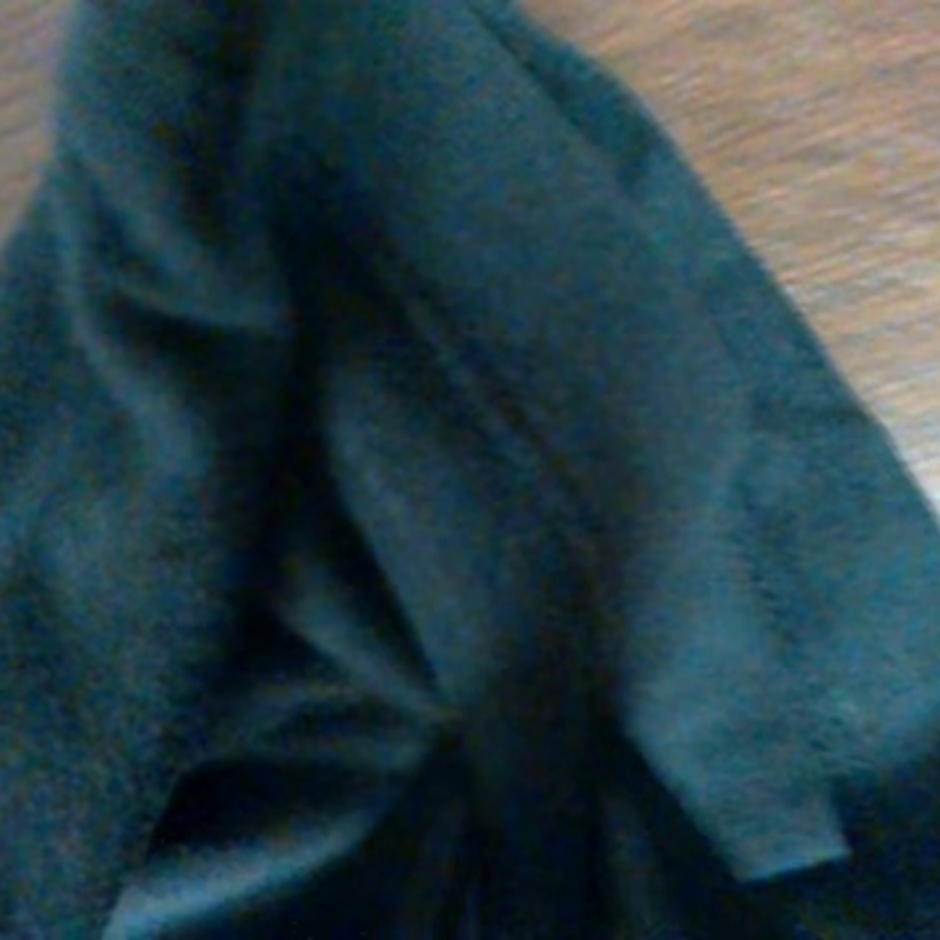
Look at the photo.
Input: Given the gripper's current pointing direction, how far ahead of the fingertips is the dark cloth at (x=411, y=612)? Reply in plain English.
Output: Counting only the direction the gripper points, the dark cloth at (x=411, y=612) is ahead of the jaw tips by 12 millimetres.
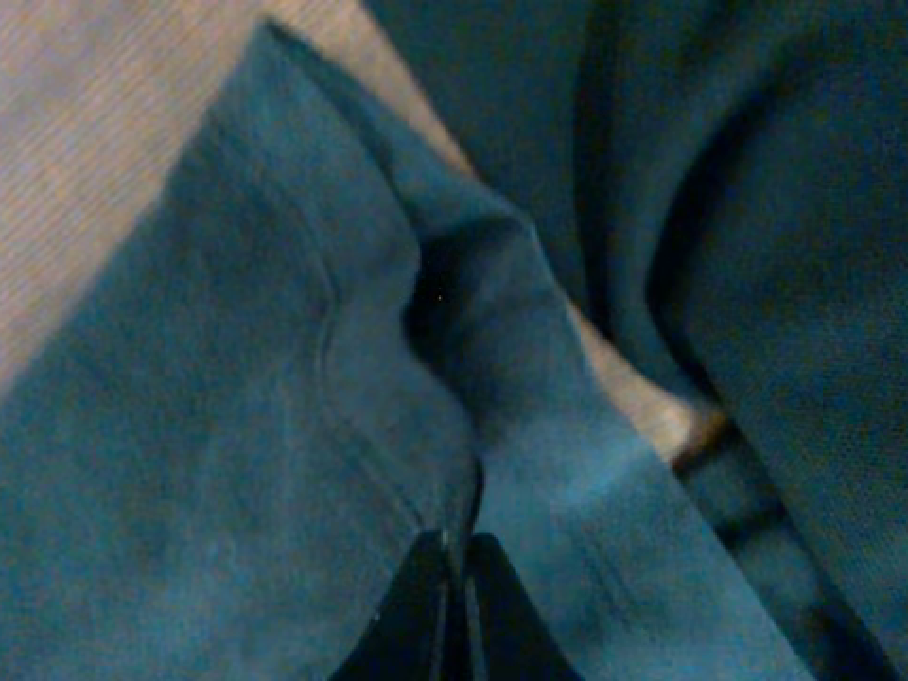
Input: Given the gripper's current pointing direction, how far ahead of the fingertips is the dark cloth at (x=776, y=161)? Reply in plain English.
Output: Counting only the direction the gripper points, the dark cloth at (x=776, y=161) is ahead of the jaw tips by 37 millimetres.
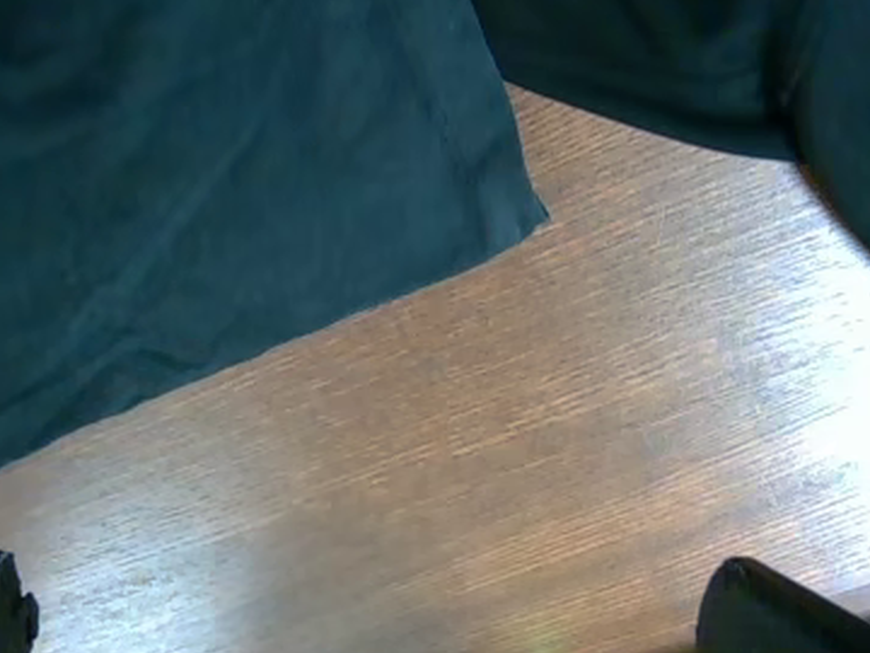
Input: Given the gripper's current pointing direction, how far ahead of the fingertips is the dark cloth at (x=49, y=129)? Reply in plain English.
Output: Counting only the direction the gripper points, the dark cloth at (x=49, y=129) is ahead of the jaw tips by 207 millimetres.
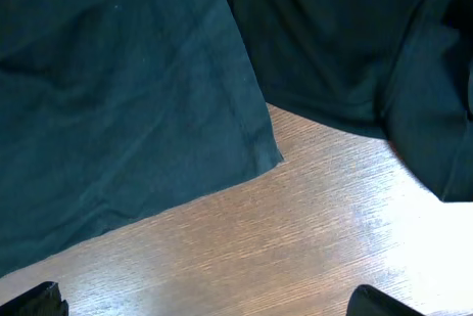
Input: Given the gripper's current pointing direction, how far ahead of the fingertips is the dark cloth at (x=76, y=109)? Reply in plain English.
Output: Counting only the direction the gripper points, the dark cloth at (x=76, y=109) is ahead of the jaw tips by 204 millimetres.
